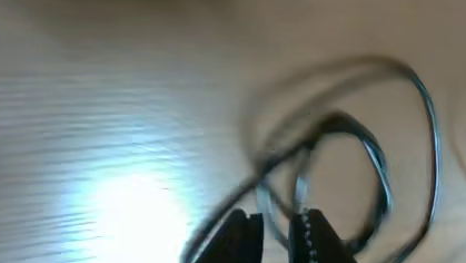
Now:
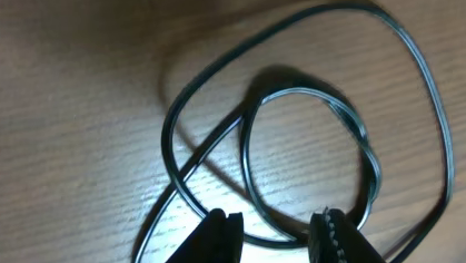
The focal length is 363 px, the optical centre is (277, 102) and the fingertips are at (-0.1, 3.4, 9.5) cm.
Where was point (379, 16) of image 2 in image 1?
[415, 83]
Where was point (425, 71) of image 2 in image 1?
[435, 126]
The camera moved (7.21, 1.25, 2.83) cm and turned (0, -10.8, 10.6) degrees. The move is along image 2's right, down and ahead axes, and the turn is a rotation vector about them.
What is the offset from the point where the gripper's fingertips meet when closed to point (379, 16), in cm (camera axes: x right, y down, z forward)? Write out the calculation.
In image 1: (415, 83)
Lens distortion: small
With the camera's turn undone = (415, 83) rotated by (0, 10.8, -10.6) degrees = (493, 47)
Parallax in x = 493 - 379 = 114 px
Pixels from centre = 493 - 277 = 216 px
Depth = (focal length * move right - pixels from centre * move ahead) / parallax = (363 * 7.21 - 216 * 2.83) / 114 = (2617.23 - 611.28) / 114 = 2005.95 / 114 = 17.6 cm
Right of the camera = (x - centre x) * depth / focal length = (379 - 277) * 17.6 / 363 = 4.9 cm
Down from the camera = (y - centre y) * depth / focal length = (16 - 102) * 17.6 / 363 = -4.2 cm
From the fingertips = (right, down, depth) - fingertips = (4.9, -4.2, 17.6) - (-0.1, 3.4, 9.5) = (5.0, -7.6, 8.1) cm
Between the fingers? no
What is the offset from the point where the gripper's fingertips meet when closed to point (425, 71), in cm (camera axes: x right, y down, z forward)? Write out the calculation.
In image 1: (435, 126)
Lens distortion: small
With the camera's turn undone = (435, 126) rotated by (0, 10.8, -10.6) degrees = (526, 89)
Parallax in x = 526 - 425 = 101 px
Pixels from centre = 526 - 277 = 249 px
Depth = (focal length * move right - pixels from centre * move ahead) / parallax = (363 * 7.21 - 249 * 2.83) / 101 = (2617.23 - 704.67) / 101 = 1912.56 / 101 = 18.9 cm
Right of the camera = (x - centre x) * depth / focal length = (425 - 277) * 18.9 / 363 = 7.7 cm
Down from the camera = (y - centre y) * depth / focal length = (71 - 102) * 18.9 / 363 = -1.6 cm
From the fingertips = (right, down, depth) - fingertips = (7.7, -1.6, 18.9) - (-0.1, 3.4, 9.5) = (7.8, -5.0, 9.4) cm
Between the fingers? no
